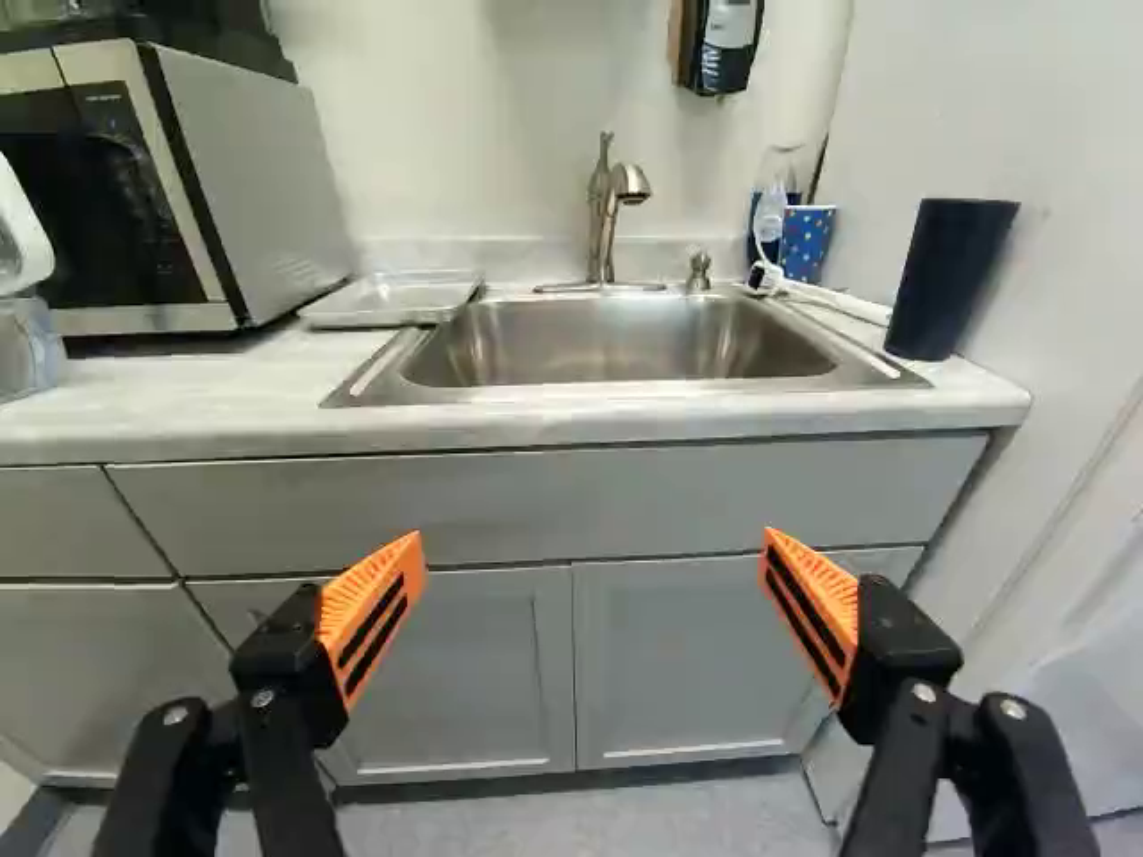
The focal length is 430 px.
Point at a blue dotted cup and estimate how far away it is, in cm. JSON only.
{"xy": [802, 243], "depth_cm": 75.4}
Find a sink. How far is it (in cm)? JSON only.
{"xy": [609, 343], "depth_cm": 84.3}
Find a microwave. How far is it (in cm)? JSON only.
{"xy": [127, 188], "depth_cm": 44.9}
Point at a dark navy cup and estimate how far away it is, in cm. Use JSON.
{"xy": [951, 282], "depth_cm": 45.8}
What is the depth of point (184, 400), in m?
0.436
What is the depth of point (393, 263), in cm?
87.5
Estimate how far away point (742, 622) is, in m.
0.590
